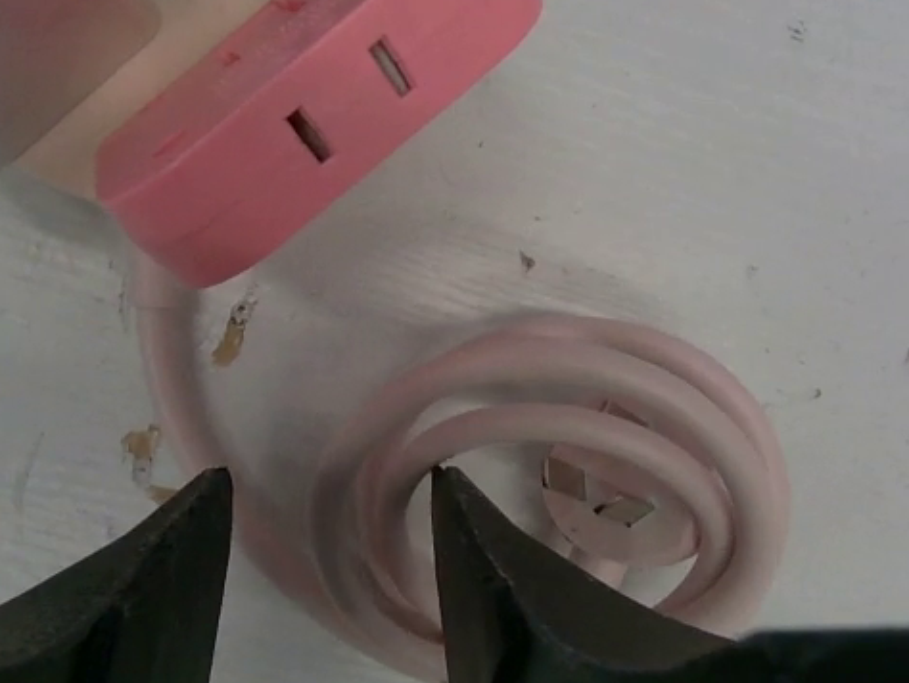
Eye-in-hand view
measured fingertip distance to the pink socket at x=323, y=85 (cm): 8.3
